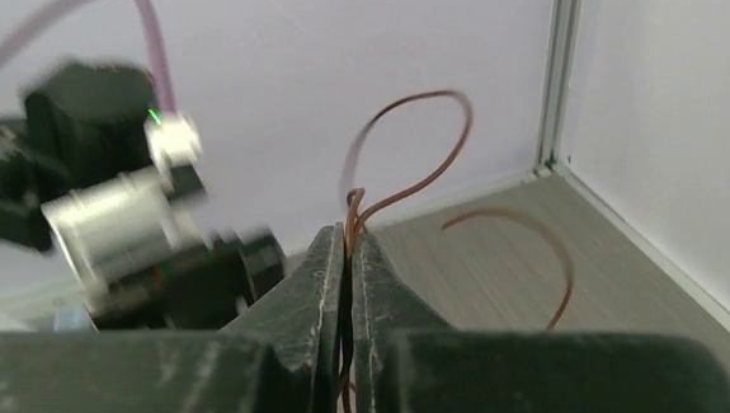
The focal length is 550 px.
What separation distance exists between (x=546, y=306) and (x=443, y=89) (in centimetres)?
36.1

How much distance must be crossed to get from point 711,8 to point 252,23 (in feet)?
1.80

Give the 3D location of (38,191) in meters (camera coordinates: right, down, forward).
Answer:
(-0.191, -0.009, 0.316)

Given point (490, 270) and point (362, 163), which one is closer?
point (490, 270)

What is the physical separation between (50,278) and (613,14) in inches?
36.01

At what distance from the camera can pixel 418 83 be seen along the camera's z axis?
84.2 centimetres

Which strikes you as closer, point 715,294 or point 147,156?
point 147,156

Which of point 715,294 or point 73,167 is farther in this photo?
point 715,294

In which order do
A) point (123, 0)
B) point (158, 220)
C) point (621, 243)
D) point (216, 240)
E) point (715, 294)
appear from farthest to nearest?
1. point (621, 243)
2. point (715, 294)
3. point (123, 0)
4. point (216, 240)
5. point (158, 220)

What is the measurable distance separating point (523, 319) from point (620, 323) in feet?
0.41

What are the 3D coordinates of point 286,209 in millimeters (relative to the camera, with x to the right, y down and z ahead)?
(-130, 3, 907)

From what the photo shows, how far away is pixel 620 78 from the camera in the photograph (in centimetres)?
78.7

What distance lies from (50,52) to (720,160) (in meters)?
0.82

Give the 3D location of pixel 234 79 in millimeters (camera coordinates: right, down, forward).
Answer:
(-179, -174, 743)

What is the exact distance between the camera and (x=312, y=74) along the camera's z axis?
0.78m

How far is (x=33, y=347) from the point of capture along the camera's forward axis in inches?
1.34

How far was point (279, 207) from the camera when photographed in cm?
90.3

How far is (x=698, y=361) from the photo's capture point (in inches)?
1.37

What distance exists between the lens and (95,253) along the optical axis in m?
0.23

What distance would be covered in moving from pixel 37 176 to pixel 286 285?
27.8 centimetres

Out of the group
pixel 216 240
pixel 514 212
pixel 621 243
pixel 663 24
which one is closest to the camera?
pixel 216 240

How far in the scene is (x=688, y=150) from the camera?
2.320ft

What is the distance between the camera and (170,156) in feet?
0.79
